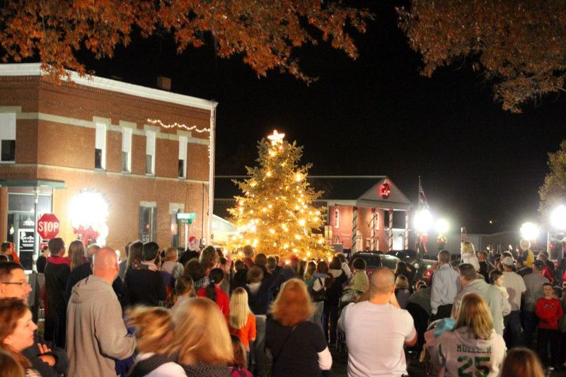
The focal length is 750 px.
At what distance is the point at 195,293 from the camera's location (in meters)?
10.1

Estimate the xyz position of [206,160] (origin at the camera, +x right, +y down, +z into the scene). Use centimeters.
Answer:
(-401, -145, 3941)

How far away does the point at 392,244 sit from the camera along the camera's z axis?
2603 inches

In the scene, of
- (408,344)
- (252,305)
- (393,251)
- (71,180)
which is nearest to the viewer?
(408,344)

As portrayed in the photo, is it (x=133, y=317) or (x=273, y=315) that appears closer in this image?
(x=133, y=317)

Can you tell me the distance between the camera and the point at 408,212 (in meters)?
68.2

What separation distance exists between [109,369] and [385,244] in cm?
6171

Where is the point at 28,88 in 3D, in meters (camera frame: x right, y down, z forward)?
(-10.69, -4.22, 31.42)

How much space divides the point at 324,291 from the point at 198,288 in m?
5.21

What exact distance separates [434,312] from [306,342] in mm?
7134

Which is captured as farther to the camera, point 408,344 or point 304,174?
point 304,174

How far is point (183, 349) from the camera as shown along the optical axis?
5.22 metres

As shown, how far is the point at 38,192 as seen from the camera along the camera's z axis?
103 feet

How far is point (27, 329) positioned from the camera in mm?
5348

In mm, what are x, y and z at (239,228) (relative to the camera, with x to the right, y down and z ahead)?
(-1907, 1767, 32750)

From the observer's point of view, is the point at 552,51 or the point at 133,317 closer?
the point at 133,317

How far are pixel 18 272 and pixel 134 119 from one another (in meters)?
28.9

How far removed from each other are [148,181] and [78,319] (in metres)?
29.6

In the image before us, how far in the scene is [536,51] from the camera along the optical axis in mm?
14547

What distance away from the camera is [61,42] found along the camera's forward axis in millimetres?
13047

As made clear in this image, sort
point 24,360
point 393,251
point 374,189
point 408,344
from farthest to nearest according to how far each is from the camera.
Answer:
point 374,189, point 393,251, point 408,344, point 24,360

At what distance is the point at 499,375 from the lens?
6.89 meters

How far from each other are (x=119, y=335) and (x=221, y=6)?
6.91 metres
